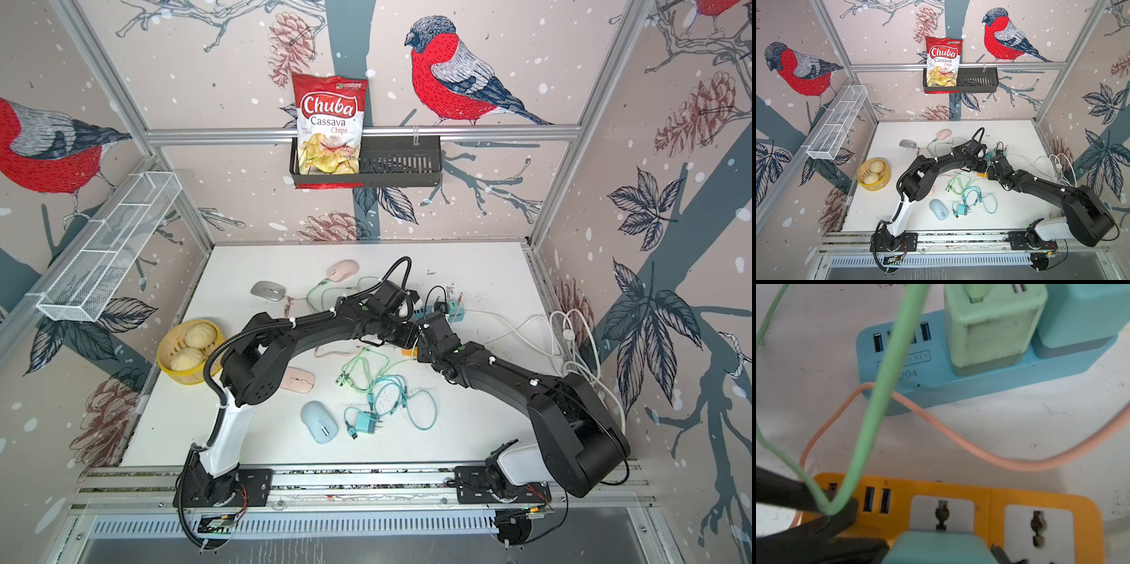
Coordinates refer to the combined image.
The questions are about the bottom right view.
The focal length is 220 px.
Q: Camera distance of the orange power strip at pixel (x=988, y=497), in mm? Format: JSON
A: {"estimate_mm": 117}
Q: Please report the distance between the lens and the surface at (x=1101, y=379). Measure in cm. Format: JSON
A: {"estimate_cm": 16.1}
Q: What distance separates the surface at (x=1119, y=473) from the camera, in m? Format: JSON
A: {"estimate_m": 0.146}
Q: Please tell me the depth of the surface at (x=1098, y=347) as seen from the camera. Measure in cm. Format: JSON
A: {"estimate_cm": 13.1}
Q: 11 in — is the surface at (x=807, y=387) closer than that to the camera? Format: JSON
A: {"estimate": true}
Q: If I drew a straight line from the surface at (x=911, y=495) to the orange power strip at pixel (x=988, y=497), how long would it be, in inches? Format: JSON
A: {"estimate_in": 1.6}
